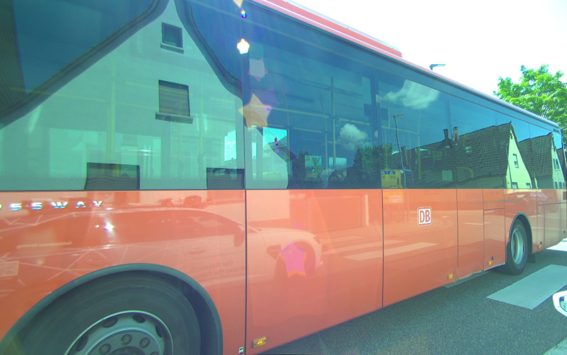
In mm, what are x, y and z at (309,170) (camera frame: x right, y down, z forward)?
(196, -76, 2425)

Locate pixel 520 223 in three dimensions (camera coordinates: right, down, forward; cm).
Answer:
(415, 74, 514)

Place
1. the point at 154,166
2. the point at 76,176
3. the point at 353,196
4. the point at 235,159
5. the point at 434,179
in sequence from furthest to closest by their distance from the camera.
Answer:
the point at 434,179 → the point at 353,196 → the point at 235,159 → the point at 154,166 → the point at 76,176

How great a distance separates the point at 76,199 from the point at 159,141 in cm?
53

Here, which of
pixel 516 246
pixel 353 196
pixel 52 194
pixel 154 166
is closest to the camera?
pixel 52 194

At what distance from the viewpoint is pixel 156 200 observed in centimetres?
169

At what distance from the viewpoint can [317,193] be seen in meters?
2.44

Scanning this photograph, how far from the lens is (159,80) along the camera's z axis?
5.51 feet

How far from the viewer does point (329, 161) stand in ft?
8.49

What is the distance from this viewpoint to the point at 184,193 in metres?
1.84

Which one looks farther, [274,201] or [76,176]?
[274,201]

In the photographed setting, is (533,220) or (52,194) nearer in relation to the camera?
(52,194)

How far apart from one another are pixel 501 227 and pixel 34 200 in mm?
5707

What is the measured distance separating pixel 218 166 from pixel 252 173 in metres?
0.27

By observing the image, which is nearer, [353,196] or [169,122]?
[169,122]

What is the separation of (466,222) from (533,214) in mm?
2684

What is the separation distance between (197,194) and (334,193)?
4.05 ft

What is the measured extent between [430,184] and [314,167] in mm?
1784

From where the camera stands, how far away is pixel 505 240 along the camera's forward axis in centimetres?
474

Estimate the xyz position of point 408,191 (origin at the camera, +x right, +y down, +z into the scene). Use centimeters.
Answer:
(136, 13, 321)

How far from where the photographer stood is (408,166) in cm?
313

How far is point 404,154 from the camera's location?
299 cm

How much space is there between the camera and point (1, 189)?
4.43 ft
